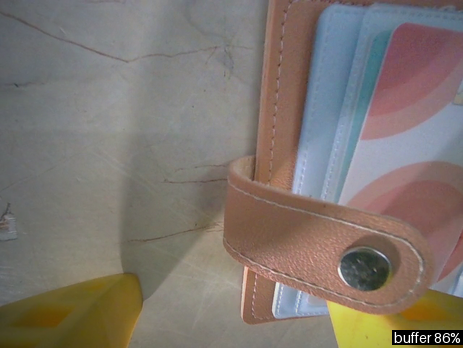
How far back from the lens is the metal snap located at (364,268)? ~5.0 centimetres
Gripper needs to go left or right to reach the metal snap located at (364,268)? Right
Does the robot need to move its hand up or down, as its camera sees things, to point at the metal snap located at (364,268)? Up
